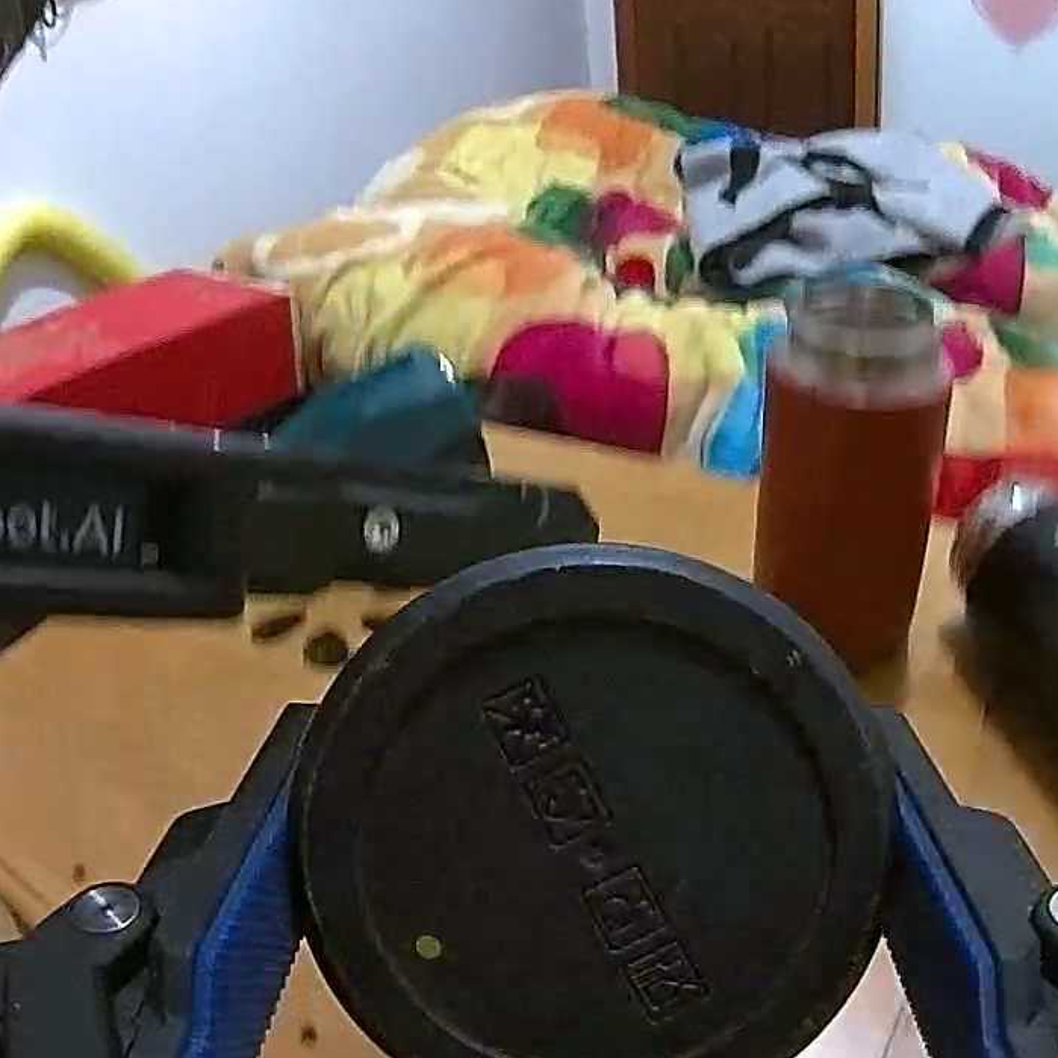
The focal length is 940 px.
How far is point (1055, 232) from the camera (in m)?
1.033
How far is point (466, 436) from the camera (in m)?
0.387
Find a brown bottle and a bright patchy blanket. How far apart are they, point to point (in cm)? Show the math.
Brown bottle: at (860, 371), depth ≈ 26.7 cm
Bright patchy blanket: at (524, 248), depth ≈ 74.3 cm
Gap across the image ≈ 20.7 cm
Depth gap = 74.3 - 26.7 = 47.6 cm
Total distance = √(gap across the image² + depth gap²) = √(20.7² + 47.6²) = 51.9 cm
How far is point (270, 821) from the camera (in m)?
0.089
